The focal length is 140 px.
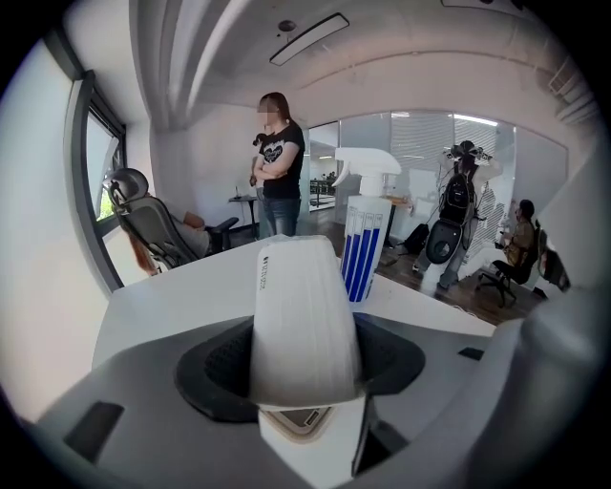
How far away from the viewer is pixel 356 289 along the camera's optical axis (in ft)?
0.734

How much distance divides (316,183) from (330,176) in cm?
56.2

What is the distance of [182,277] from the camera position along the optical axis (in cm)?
32.2

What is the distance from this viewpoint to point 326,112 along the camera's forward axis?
2.643m

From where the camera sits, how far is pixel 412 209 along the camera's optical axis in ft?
7.232

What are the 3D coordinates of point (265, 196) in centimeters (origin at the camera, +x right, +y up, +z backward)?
(-27.5, 34.3, -97.8)

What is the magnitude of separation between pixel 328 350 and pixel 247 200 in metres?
2.700

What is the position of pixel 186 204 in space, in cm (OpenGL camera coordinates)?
(-200.0, 67.2, -200.2)

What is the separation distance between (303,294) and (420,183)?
2967 mm

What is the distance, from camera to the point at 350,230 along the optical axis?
19.8cm

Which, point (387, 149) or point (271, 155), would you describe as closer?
point (271, 155)

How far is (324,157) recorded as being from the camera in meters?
3.253

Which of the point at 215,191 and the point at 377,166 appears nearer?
the point at 377,166

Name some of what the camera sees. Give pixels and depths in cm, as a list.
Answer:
- packet (300, 314): 6.9 cm

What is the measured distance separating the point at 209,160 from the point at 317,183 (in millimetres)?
2666

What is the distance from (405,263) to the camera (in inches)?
68.73

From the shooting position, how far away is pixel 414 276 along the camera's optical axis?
1461mm

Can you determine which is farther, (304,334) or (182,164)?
(182,164)
